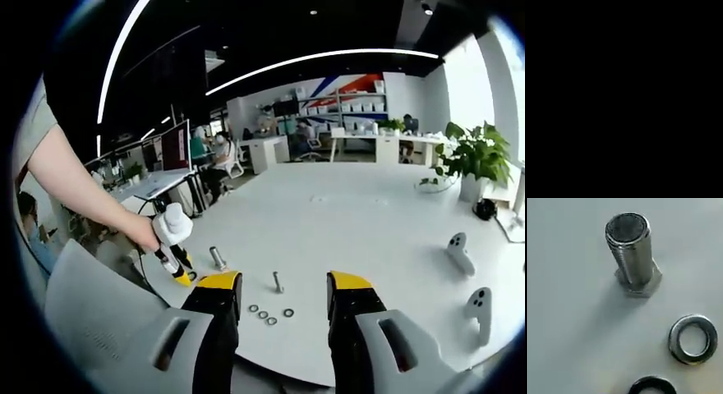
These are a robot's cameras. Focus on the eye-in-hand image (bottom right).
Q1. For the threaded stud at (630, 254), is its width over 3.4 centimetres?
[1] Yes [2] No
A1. 2

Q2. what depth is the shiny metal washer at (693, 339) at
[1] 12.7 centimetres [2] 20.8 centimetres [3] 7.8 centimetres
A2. 1

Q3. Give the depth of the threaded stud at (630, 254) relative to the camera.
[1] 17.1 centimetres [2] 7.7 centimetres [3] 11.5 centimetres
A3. 2

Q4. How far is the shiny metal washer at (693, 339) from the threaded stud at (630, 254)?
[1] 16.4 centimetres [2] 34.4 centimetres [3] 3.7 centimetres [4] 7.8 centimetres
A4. 4

